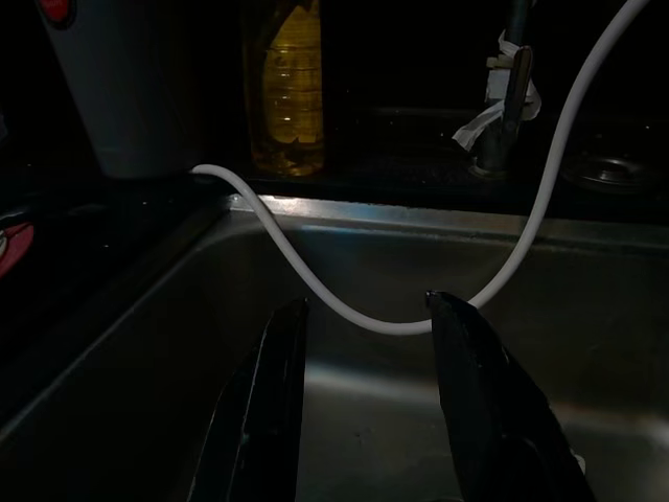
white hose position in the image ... (315, 288)
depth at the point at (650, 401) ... 38.5cm
